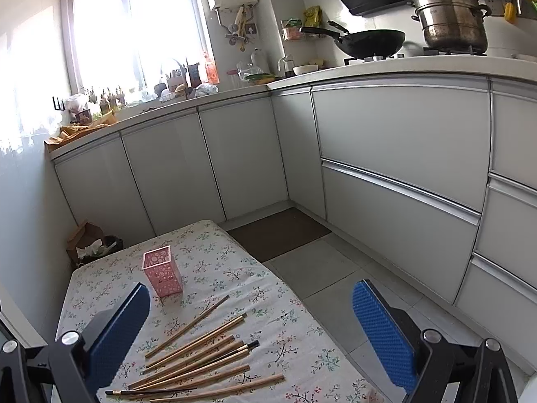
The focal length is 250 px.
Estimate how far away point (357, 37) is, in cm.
74.4
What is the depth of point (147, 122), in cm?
108.5
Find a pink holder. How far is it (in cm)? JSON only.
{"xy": [162, 273], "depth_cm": 56.9}
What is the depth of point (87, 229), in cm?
101.3
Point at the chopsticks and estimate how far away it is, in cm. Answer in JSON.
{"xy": [203, 353], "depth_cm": 41.9}
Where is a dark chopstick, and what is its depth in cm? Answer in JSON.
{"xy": [147, 392], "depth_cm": 34.0}
